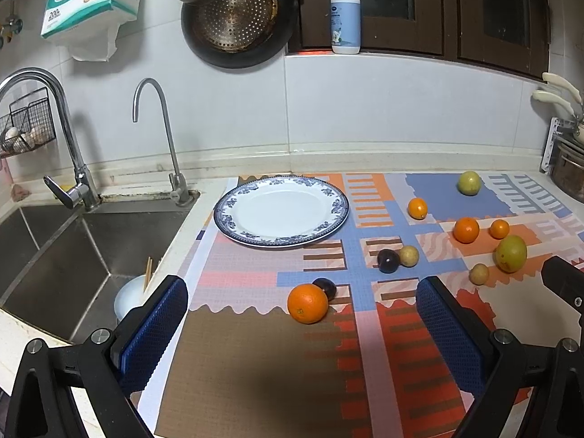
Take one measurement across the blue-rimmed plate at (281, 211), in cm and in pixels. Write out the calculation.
True size: about 21.5 cm
Edges: (213, 215), (348, 208)
Size in pixels = sqrt((348 - 213)^2 + (215 - 208)^2) = 135 px
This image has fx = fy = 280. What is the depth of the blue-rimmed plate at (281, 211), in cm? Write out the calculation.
Distance = focal length * true size / size in pixels = 280 * 21.5 / 135 = 44.6 cm
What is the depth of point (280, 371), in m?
0.216
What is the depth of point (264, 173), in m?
0.589
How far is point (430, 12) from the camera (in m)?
0.479
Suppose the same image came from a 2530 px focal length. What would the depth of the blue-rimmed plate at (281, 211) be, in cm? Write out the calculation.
Distance = focal length * true size / size in pixels = 2530 * 21.5 / 135 = 402.9 cm
